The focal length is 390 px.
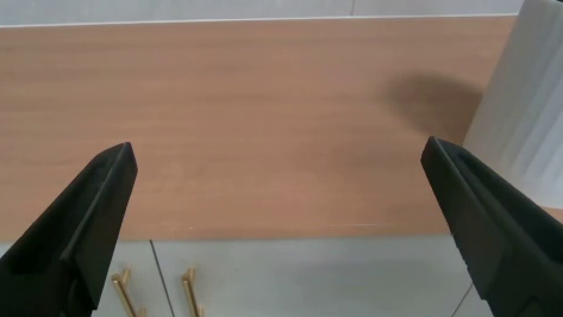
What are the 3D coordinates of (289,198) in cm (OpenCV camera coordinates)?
(0.8, 4.4, 43.3)

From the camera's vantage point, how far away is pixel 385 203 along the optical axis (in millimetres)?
432

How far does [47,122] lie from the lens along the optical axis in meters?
0.540

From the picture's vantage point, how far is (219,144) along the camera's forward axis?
1.661 ft

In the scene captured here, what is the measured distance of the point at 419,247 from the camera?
17.78 inches

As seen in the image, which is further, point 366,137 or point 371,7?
point 371,7

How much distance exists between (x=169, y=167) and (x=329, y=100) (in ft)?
0.885

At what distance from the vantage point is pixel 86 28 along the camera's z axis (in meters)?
0.847

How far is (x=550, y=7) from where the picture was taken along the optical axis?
368mm

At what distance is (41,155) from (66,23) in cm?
51.6

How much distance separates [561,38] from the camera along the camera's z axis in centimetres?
36.3

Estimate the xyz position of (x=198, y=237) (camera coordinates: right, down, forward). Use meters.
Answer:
(-0.085, 0.080, 0.386)

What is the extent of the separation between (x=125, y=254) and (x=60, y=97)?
0.330 meters

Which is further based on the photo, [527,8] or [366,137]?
[366,137]

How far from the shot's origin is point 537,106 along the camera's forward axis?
39.7cm

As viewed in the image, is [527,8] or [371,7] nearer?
[527,8]

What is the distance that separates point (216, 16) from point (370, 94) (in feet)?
1.463

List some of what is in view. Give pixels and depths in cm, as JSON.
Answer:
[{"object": "holder", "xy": [562, 93], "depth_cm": 37.6}]
